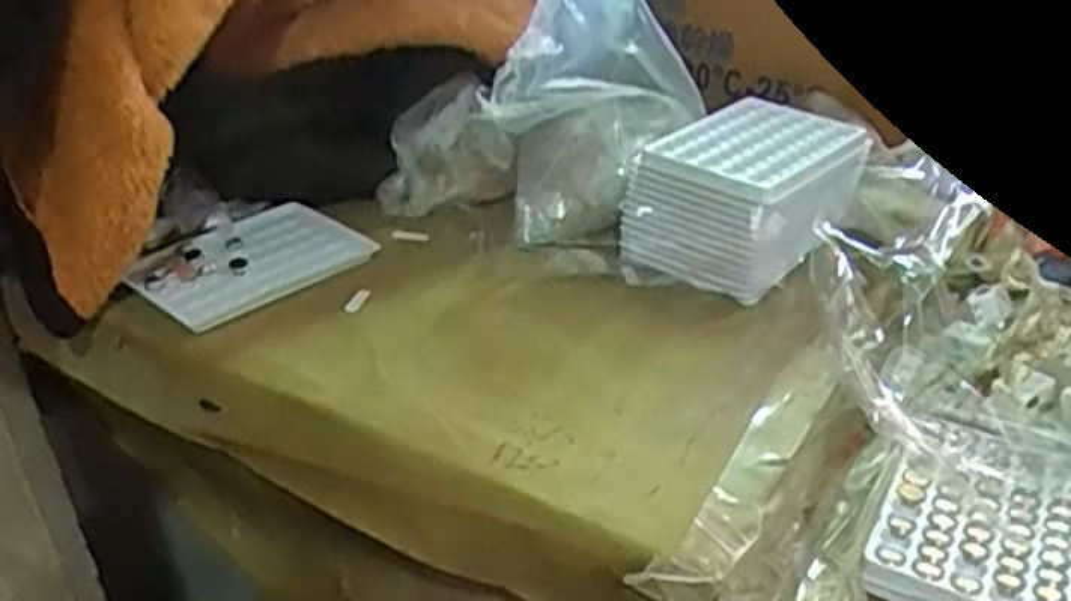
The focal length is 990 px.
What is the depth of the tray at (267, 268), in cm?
64.7
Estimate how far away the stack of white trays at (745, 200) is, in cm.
61.7
